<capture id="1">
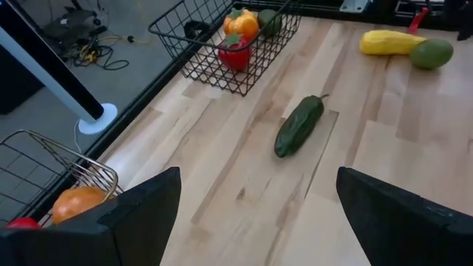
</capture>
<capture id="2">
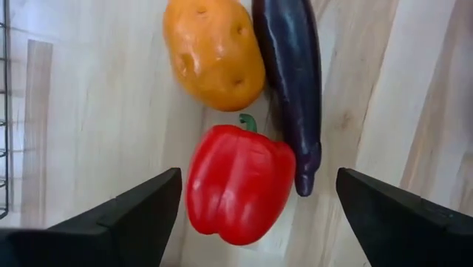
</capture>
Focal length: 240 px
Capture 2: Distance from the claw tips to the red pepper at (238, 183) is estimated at 3.3 centimeters.
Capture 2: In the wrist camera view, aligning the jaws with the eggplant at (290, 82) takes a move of 2.6 centimeters to the right and 3.3 centimeters up.
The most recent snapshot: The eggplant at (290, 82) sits 17.0 centimeters from the camera.
